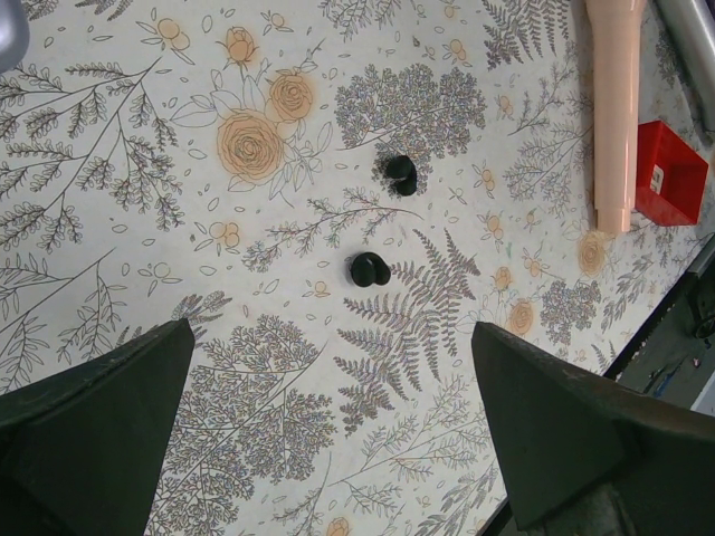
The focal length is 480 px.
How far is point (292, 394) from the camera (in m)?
0.292
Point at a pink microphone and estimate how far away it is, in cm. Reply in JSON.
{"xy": [615, 108], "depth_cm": 40.0}
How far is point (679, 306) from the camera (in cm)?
50.9
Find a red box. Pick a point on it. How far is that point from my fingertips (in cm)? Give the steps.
Where the fingertips would meet: at (329, 333), depth ≈ 14.9 cm
Red box: at (670, 166), depth ≈ 48.1 cm
Forward = object depth - fingertip depth = 48.1 - 14.9 = 33.2 cm
Right of the fingertips ≈ 34.1 cm
Down from the fingertips ≈ -12.6 cm
Distance = √(forward² + right² + down²) = √(33.2² + 34.1² + (-12.6)²) = 49.2 cm
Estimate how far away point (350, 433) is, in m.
0.313
